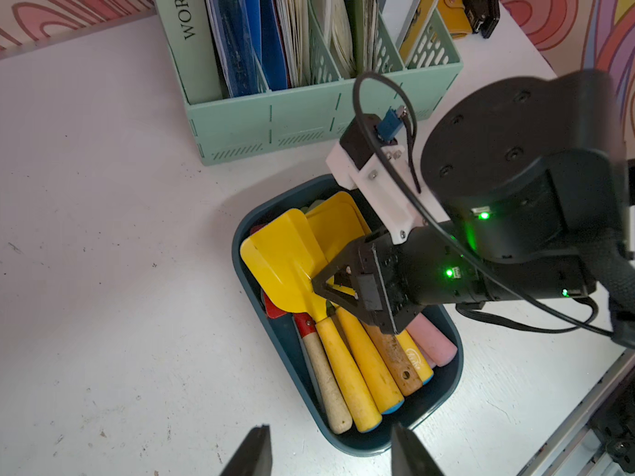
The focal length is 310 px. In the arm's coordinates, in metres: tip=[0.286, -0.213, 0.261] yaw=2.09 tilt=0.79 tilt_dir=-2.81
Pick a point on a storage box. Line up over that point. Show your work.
Storage box: at (358, 449)
Where the gripper would land: (284, 394)
Offset right in the image ≈ 0.062 m
Offset up in the image ≈ -0.039 m
Image right, in the arm's axes = (cos(yaw), sin(yaw)) = (cos(2.09), sin(2.09)) = (-0.496, 0.868)
Image up, in the arm's axes = (-sin(yaw), cos(yaw)) = (-0.868, -0.496)
Move = offset right × image right + offset up × image up = 0.062 × (-0.496, 0.868) + (-0.039) × (-0.868, -0.496) = (0.003, 0.073) m
New position = tip + move = (0.286, -0.213) + (0.003, 0.073) = (0.289, -0.140) m
Distance to move = √(0.003² + 0.073²) = 0.073 m
Lined up before moving (within 0.02 m)? 0.073 ≥ 0.02, so no
